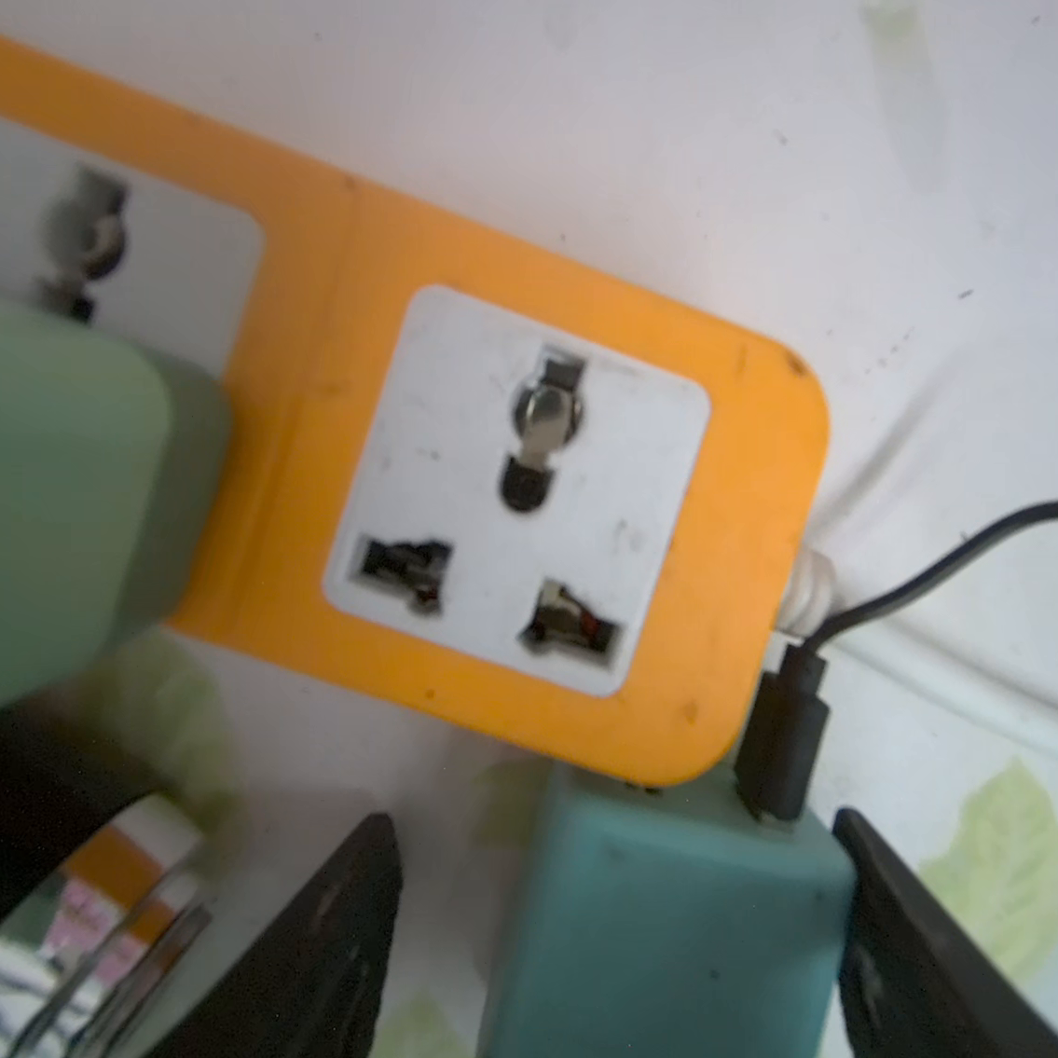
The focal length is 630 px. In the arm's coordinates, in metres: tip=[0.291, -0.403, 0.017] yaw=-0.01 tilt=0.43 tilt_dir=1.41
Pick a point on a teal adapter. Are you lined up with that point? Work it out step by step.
Teal adapter: pixel (672, 922)
Going straight down, the gripper lands at: (619, 851)
Error right in the picture ≈ 0.005 m
Error up in the picture ≈ 0.007 m (measured parallel to the ground, though from here the point appears below the landing spot)
Picture right, in the arm's axes = (cos(yaw), sin(yaw)) = (cos(-0.01), sin(-0.01)) = (1.000, -0.010)
Picture up, in the arm's axes = (-sin(yaw), cos(yaw)) = (0.010, 1.000)
Move = error right × picture right + error up × picture up = 0.005 × (1.000, -0.010) + 0.007 × (0.010, 1.000) = (0.005, 0.007) m
New position = tip + move = (0.291, -0.403) + (0.005, 0.007) = (0.296, -0.396) m
Distance to move = √(0.005² + 0.007²) = 0.009 m
Lined up (within 0.02 m)? 0.009 < 0.02, so yes
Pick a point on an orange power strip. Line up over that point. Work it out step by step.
Orange power strip: pixel (322, 344)
Going straight down, the gripper lands at: (619, 851)
Error right in the picture ≈ -0.033 m
Error up in the picture ≈ 0.068 m
Picture right, in the arm's axes = (cos(yaw), sin(yaw)) = (cos(-0.01), sin(-0.01)) = (1.000, -0.010)
Picture up, in the arm's axes = (-sin(yaw), cos(yaw)) = (0.010, 1.000)
Move = error right × picture right + error up × picture up = -0.033 × (1.000, -0.010) + 0.068 × (0.010, 1.000) = (-0.032, 0.068) m
New position = tip + move = (0.291, -0.403) + (-0.032, 0.068) = (0.259, -0.335) m
Distance to move = √((-0.032)² + 0.068²) = 0.075 m
Lined up before moving (within 0.02 m)? 0.075 ≥ 0.02, so no
